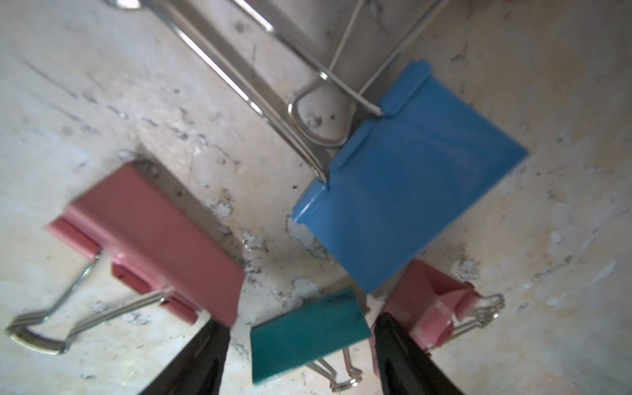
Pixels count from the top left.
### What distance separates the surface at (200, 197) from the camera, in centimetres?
6.8 cm or so.

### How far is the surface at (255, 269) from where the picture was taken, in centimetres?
Estimated at 8.4 cm.

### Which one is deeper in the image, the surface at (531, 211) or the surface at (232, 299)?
The farther one is the surface at (531, 211).

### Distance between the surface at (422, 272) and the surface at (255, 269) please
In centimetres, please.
Around 6.7 cm, point to point.

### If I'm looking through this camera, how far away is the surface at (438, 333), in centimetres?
About 8.8 cm.

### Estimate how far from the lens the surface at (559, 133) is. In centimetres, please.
Approximately 8.1 cm.

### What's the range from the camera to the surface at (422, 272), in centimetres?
Estimated at 8.9 cm.

